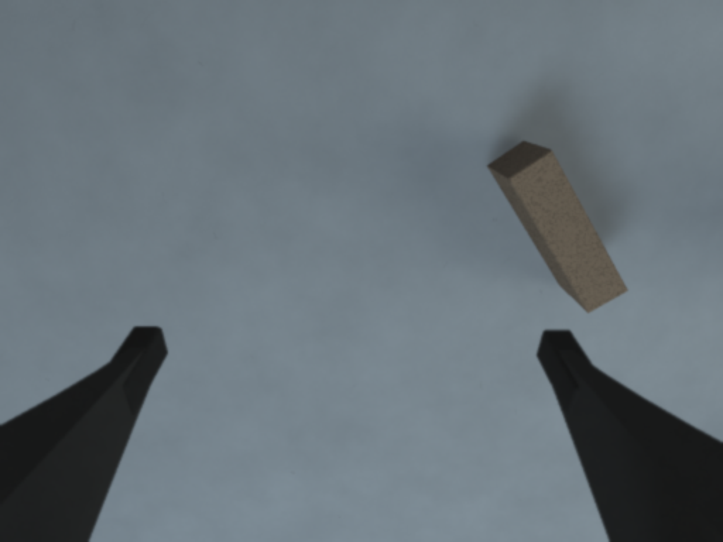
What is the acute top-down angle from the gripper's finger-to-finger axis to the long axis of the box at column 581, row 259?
53°
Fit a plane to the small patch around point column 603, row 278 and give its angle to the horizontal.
0°
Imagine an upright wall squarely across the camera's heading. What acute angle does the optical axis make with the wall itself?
22°
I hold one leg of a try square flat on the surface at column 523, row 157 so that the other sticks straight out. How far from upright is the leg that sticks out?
90°
